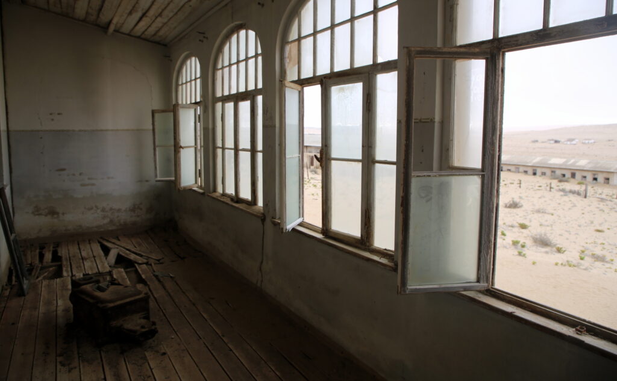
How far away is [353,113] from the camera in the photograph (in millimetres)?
3023

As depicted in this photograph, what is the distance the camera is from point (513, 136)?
208 cm

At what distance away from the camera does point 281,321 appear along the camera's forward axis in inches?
149

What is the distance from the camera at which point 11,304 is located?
4156 millimetres

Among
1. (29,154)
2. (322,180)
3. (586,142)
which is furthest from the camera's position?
(29,154)

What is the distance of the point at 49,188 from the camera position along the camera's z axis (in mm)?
6312

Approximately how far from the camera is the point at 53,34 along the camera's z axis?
6.11 m

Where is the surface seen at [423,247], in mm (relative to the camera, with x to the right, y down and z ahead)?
(599, 298, 2113)

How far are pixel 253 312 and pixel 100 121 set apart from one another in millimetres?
4460

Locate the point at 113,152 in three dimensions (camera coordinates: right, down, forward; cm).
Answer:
(-324, -63, 673)

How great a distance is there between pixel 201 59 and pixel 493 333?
4933 millimetres

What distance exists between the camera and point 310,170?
3.81 metres

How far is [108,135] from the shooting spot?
6652mm

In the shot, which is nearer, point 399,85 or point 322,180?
point 399,85

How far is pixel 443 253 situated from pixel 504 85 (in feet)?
2.99

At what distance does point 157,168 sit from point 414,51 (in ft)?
17.6

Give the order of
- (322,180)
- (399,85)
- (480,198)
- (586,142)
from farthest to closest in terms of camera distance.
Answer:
(322,180) → (399,85) → (480,198) → (586,142)

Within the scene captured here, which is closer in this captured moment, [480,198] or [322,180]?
[480,198]

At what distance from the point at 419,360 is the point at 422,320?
26 centimetres

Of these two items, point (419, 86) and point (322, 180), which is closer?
point (419, 86)

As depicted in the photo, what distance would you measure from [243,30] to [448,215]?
138 inches

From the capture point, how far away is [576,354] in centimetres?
173

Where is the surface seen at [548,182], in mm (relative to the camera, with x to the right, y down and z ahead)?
(1194, -39, 2016)
